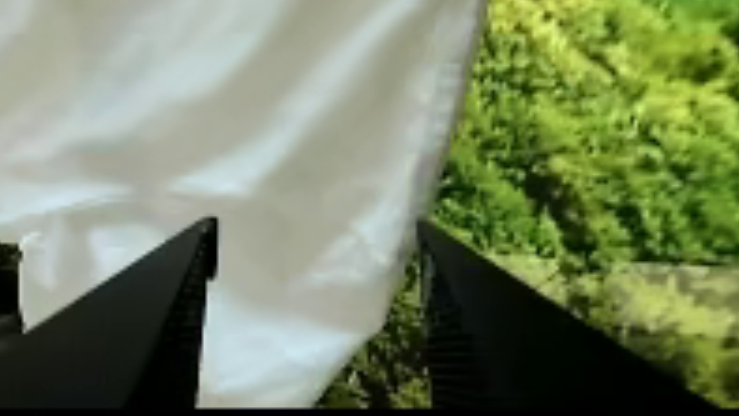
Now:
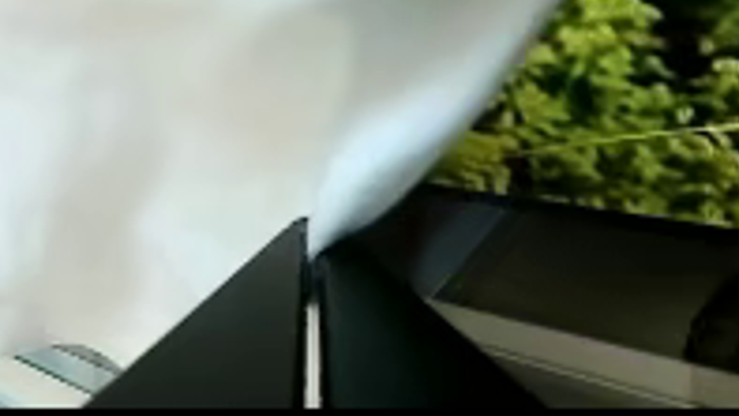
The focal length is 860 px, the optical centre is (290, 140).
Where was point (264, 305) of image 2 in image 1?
on the gripper
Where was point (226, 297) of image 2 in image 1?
on the gripper
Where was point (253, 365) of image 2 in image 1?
on the gripper
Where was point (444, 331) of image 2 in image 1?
on the gripper
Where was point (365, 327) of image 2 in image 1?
on the gripper
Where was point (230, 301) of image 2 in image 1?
on the gripper
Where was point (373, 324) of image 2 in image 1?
on the gripper
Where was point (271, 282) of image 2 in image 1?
on the gripper
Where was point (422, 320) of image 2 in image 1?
on the gripper
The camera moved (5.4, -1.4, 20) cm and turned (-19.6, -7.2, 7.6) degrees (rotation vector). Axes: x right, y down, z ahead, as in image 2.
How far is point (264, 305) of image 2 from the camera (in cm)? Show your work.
Same point in image 1: it moves with the camera, so can't triangulate
Depth by eye ≈ 12.5 cm
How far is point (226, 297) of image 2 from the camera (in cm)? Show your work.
Same point in image 1: it moves with the camera, so can't triangulate
Depth by eye ≈ 12.7 cm
